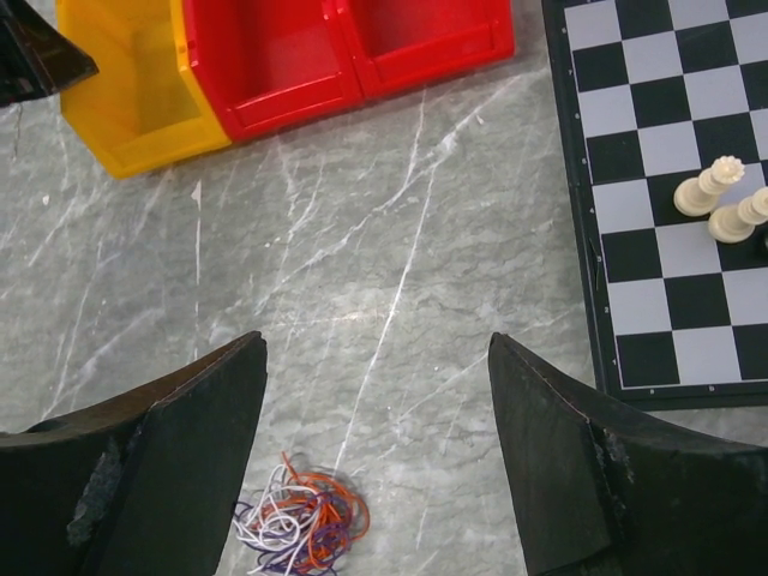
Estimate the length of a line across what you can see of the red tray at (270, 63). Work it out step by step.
Real size ≈ 11.9 cm
Edges: (196, 75), (341, 30)
Size in the image = √((341 - 196)² + (75 - 30)²) = 152 px
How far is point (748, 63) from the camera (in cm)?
32.4
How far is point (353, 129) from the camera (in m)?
0.407
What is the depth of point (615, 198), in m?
0.330
